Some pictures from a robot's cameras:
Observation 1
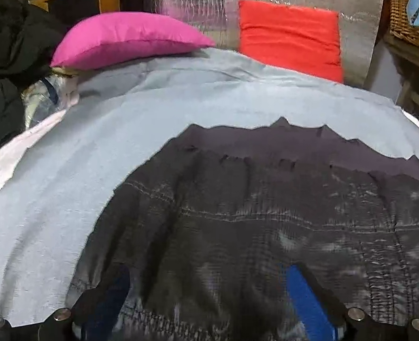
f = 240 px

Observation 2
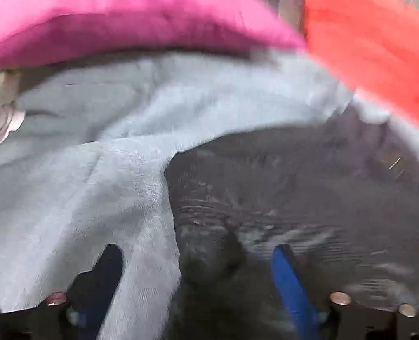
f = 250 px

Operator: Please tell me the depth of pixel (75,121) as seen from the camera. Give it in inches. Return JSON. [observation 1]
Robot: {"estimate_in": 18.3}
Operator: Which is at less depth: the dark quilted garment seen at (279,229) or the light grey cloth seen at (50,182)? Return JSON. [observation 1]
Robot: {"estimate": "dark quilted garment"}
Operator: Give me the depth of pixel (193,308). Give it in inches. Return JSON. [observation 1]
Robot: {"estimate_in": 5.6}
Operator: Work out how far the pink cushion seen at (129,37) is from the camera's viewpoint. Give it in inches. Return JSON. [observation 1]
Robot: {"estimate_in": 18.6}
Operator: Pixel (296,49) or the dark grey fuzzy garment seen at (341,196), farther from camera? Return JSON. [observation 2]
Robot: {"estimate": "pixel (296,49)"}
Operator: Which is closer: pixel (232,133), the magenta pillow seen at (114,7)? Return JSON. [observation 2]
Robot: {"estimate": "magenta pillow seen at (114,7)"}
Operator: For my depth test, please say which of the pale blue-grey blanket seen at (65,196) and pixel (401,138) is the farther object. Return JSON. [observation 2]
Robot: {"estimate": "pixel (401,138)"}
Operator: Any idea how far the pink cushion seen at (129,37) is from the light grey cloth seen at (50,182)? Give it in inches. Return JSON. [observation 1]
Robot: {"estimate_in": 14.2}
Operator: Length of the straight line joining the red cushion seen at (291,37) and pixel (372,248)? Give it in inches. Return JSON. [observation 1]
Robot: {"estimate_in": 31.1}
